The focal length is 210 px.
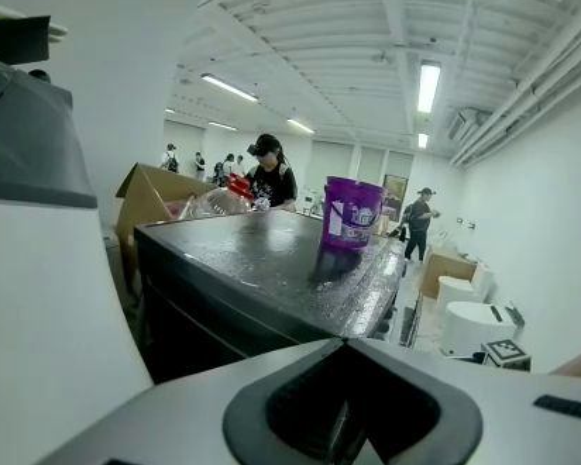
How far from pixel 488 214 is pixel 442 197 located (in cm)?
160.9

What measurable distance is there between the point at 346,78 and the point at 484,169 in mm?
2972

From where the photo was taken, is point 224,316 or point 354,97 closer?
point 224,316

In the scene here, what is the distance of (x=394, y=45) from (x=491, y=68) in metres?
1.123

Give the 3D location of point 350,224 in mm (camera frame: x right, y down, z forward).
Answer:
(145, -20, 506)

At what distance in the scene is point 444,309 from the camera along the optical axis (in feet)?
6.646

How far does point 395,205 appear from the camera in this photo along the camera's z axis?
4.219 m

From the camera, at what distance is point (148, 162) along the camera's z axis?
1265 millimetres

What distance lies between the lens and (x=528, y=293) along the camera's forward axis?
1.091 metres

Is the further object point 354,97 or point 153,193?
point 354,97

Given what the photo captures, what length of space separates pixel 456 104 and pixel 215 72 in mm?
3997

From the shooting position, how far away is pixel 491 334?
113.2 cm

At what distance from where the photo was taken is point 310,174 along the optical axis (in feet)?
16.317

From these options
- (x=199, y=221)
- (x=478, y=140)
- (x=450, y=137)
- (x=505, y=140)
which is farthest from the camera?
(x=450, y=137)

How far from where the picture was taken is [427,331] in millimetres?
1804

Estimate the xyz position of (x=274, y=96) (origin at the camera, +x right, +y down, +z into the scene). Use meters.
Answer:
(-0.437, -2.818, 4.126)

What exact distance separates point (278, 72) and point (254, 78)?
24.27 inches

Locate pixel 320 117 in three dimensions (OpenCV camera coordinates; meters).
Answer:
(0.595, -2.606, 4.494)

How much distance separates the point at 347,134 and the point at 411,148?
1.453m

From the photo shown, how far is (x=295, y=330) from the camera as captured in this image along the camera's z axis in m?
0.236

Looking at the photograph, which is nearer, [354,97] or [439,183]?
[354,97]

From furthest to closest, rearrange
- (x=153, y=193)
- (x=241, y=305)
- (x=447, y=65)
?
(x=447, y=65), (x=153, y=193), (x=241, y=305)

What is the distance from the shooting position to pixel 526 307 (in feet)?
3.460
